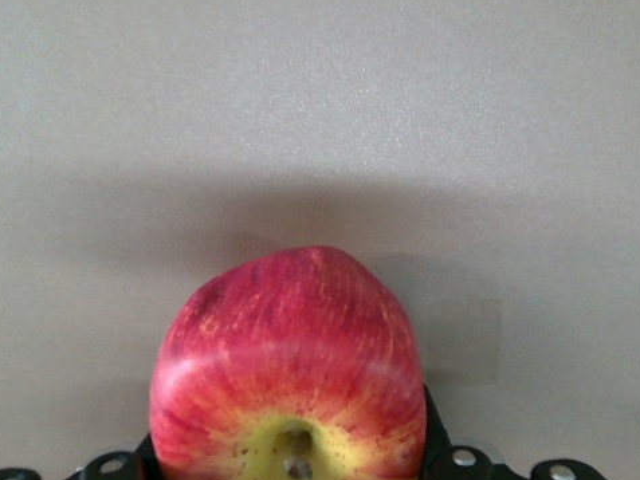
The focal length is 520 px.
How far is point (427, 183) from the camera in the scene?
0.522 feet

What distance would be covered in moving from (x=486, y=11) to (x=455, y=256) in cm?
7.5

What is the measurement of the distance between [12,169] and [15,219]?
0.01m

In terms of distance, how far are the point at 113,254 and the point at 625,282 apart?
16.2 centimetres

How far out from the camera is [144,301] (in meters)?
0.17

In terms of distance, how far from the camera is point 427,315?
0.542 feet

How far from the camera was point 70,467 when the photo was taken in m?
0.18

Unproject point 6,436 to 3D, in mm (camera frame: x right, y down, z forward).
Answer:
(-102, 64, 175)

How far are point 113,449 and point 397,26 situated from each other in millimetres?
163

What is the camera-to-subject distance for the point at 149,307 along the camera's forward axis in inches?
6.60

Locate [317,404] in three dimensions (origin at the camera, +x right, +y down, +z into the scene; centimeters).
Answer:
(0.0, 3.2, 10.2)

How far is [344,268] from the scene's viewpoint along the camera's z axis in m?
0.12

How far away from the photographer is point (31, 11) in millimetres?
156

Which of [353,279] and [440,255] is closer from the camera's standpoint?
[353,279]

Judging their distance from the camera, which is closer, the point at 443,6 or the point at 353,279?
the point at 353,279

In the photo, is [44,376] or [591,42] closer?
[591,42]

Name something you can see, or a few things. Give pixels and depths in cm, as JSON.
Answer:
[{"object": "small red apple", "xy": [289, 402], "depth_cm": 10.3}]

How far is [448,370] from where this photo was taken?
0.17 meters
